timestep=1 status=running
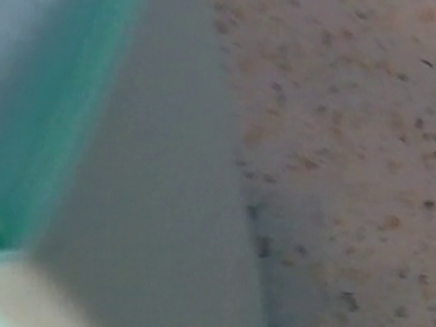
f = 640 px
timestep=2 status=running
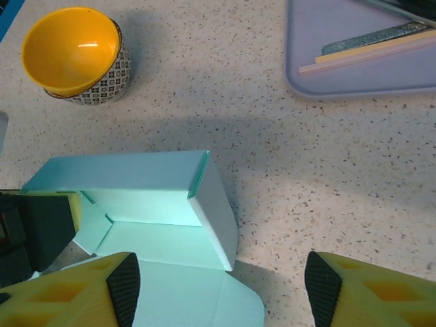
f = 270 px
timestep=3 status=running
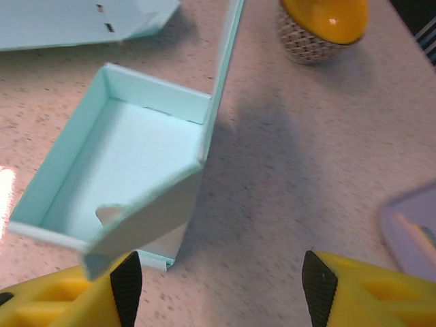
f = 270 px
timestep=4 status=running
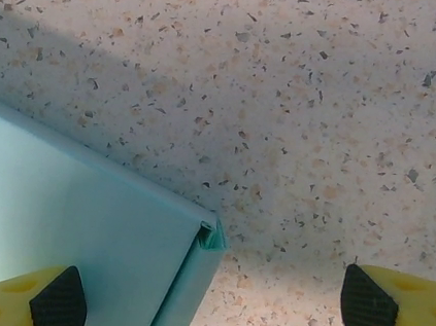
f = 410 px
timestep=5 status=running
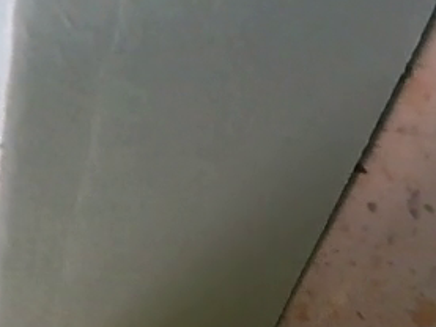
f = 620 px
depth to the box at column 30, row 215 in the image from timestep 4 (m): 0.10
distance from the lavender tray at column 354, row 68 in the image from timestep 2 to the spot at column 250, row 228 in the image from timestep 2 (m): 0.19
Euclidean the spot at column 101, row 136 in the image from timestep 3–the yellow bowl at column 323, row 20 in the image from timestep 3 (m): 0.31
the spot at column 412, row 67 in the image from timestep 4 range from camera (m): 0.13
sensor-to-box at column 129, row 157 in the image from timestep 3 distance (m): 0.24
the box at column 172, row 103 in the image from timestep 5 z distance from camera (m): 0.06
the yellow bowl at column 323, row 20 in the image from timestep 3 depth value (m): 0.35
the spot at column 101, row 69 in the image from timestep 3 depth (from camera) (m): 0.23
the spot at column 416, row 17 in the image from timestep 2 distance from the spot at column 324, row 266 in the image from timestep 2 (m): 0.28
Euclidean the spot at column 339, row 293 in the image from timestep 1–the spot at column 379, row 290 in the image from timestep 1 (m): 0.01
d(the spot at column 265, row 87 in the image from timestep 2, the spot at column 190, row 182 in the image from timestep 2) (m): 0.17
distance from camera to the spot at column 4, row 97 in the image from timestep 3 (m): 0.24
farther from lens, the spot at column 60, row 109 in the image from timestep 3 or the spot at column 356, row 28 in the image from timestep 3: spot at column 356, row 28 in the image from timestep 3
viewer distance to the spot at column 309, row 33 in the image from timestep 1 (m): 0.15
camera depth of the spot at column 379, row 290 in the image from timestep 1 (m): 0.13
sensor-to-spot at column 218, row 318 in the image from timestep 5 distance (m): 0.08
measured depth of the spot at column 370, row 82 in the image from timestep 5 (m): 0.07
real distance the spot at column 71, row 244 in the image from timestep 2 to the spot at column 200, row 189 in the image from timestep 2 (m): 0.23
